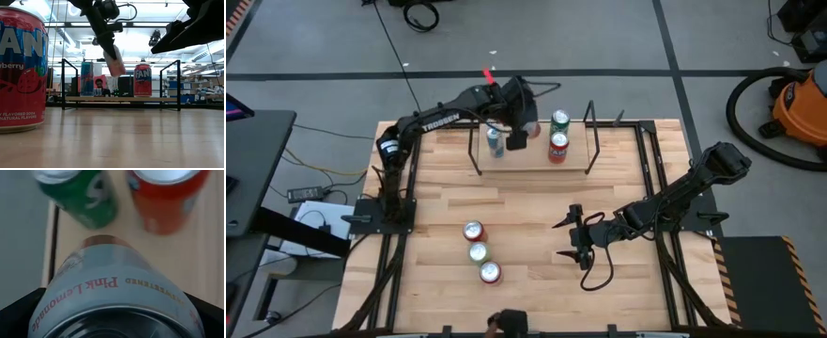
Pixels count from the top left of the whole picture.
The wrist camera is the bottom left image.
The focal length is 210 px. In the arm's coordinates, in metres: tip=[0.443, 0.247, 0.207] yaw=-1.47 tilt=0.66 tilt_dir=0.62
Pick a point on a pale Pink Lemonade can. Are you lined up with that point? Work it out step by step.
Pale Pink Lemonade can: pixel (116, 306)
Spot straight below the gripper: (108, 299)
Error right in the image ~ 0.017 m
Error up in the image ~ -0.005 m
Image right, in the arm's axes = (cos(yaw), sin(yaw)) = (cos(-1.47), sin(-1.47)) = (0.101, -0.995)
Image up, in the arm's axes = (-sin(yaw), cos(yaw)) = (0.995, 0.101)
Move = error right * image right + error up * image up = 0.017 * (0.101, -0.995) + (-0.005) * (0.995, 0.101) = (-0.003, -0.017) m
Goal = tip + move = (0.443, 0.247) + (-0.003, -0.017) = (0.440, 0.230) m
Length of the move = sqrt((-0.003)**2 + (-0.017)**2) = 0.017 m
Lined up (within 0.02 m)? 0.017 < 0.02, so yes
